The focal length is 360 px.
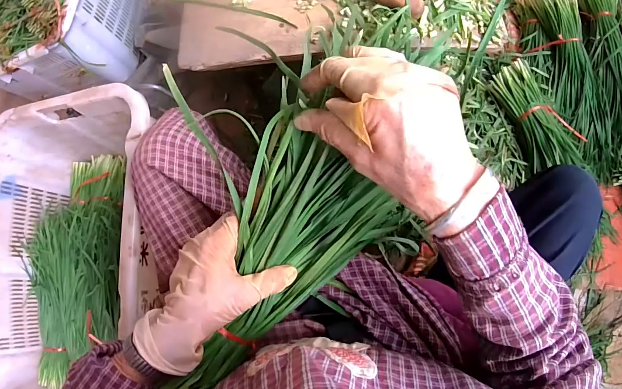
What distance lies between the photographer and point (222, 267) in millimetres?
280

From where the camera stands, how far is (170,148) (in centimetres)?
40.7

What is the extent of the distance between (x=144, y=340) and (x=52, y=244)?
56.6 cm

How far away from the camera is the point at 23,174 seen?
626mm

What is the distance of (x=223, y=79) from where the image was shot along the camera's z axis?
0.84 meters

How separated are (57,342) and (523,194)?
908mm

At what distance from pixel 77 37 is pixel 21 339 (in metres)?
0.72

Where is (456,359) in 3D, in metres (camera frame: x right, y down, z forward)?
(0.167, 0.179, 0.345)

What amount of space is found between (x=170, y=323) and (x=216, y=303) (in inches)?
1.63

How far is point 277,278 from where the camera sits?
0.981 ft

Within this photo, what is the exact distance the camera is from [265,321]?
1.056 ft

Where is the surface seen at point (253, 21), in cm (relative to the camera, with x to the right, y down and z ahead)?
(-6.8, -22.2, 42.1)

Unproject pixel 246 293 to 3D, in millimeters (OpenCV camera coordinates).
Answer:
(-50, 80, 279)

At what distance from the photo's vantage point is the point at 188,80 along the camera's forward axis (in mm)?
871

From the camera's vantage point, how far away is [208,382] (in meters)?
0.31

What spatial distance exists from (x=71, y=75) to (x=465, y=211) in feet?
2.98

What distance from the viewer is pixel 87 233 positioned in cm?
64.2
